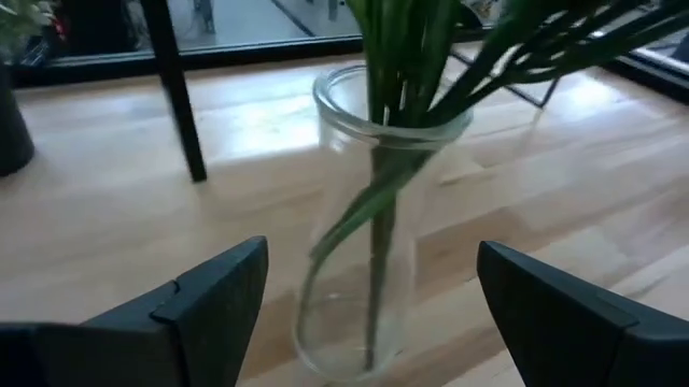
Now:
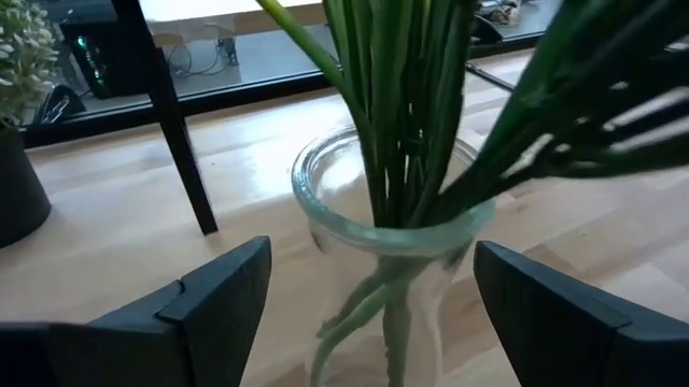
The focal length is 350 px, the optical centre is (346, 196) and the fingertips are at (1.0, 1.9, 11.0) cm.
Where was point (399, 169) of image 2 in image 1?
[396, 99]
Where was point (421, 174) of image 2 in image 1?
[414, 101]
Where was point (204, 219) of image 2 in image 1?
[195, 168]
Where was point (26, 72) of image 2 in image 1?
[25, 1]
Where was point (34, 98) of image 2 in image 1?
[35, 30]
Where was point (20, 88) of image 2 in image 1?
[21, 18]
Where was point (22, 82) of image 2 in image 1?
[22, 11]
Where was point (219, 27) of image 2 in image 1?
out of view
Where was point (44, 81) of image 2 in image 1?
[44, 13]
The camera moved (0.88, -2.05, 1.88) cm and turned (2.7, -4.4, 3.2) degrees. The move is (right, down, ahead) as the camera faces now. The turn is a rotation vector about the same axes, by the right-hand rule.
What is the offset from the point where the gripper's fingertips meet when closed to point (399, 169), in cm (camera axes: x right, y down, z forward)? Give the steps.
Match in image 1: (396, 99)
Lens distortion: small
Corrected for the turn = (396, 99) rotated by (-2.7, 4.4, -3.2) degrees = (418, 112)
Parallax in y = 112 − 169 = -57 px
Pixels from centre = 112 − 196 = -84 px
Depth = (focal length × move down − pixels from centre × move ahead) ÷ parallax = (350 × (-2.05) − (-84) × 1.88) ÷ (-57) = (-717.5 − (-157.92)) ÷ (-57) = -559.58 ÷ (-57) = 9.8 cm
Right of the camera = (x − centre x) × depth ÷ focal length = (399 − 346) × 9.8 ÷ 350 = 1.5 cm
Down from the camera = (y − centre y) × depth ÷ focal length = (169 − 196) × 9.8 ÷ 350 = -0.8 cm
From the fingertips = (right, down, depth) − fingertips = (1.5, -0.8, 9.8) − (1.0, 1.9, 11.0) = (0.5, -2.7, -1.2) cm
Would the fingertips close on that exact spot? no
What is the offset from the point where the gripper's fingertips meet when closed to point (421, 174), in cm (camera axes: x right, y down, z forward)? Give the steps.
Match in image 1: (414, 101)
Lens distortion: small
Corrected for the turn = (414, 101) rotated by (-2.7, 4.4, -3.2) degrees = (436, 113)
Parallax in y = 113 − 174 = -61 px
Pixels from centre = 113 − 196 = -83 px
Depth = (focal length × move down − pixels from centre × move ahead) ÷ parallax = (350 × (-2.05) − (-83) × 1.88) ÷ (-61) = (-717.5 − (-156.04)) ÷ (-61) = -561.46 ÷ (-61) = 9.2 cm
Right of the camera = (x − centre x) × depth ÷ focal length = (421 − 346) × 9.2 ÷ 350 = 2.0 cm
Down from the camera = (y − centre y) × depth ÷ focal length = (174 − 196) × 9.2 ÷ 350 = -0.6 cm
From the fingertips = (right, down, depth) − fingertips = (2.0, -0.6, 9.2) − (1.0, 1.9, 11.0) = (1.0, -2.5, -1.8) cm
Would the fingertips close on that exact spot? no
